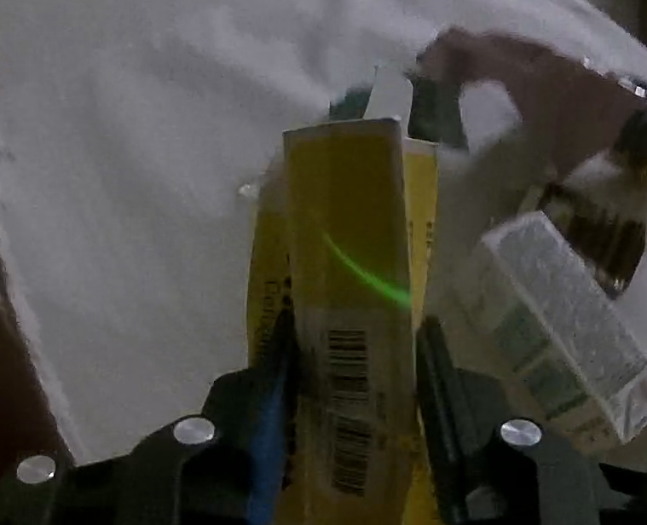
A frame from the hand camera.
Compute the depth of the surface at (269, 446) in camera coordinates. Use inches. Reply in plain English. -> Looks like 3 inches.
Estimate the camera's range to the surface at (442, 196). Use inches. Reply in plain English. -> Estimated at 12 inches.
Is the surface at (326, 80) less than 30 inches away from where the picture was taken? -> Yes.
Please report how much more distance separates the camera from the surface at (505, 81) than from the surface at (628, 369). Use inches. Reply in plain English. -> Something like 3 inches.
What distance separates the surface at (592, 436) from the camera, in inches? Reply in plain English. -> Roughly 8 inches.
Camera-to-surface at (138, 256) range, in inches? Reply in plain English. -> The depth is 10 inches.
